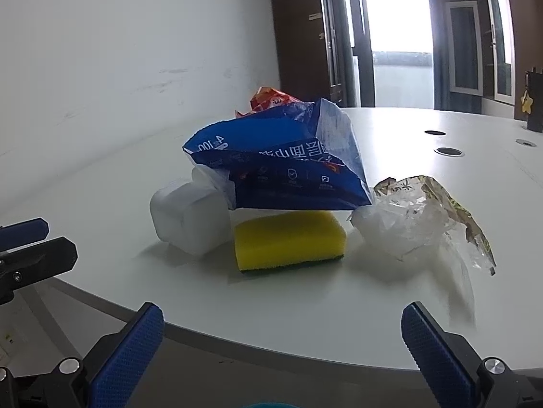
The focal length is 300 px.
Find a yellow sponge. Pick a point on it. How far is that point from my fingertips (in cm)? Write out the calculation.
Where the fingertips would meet: at (285, 304), depth: about 12.9 cm
Yellow sponge: at (296, 237), depth: about 24.0 cm
Forward = object depth - fingertip depth = 24.0 - 12.9 = 11.1 cm
Right of the fingertips: about 1.0 cm
Down from the fingertips: about -2.5 cm
Distance = sqrt(forward^2 + right^2 + down^2) = sqrt(11.1^2 + 1.0^2 + (-2.5)^2) = 11.4 cm
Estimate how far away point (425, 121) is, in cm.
81.3
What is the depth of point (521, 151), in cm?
49.6
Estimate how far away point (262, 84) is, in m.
2.095
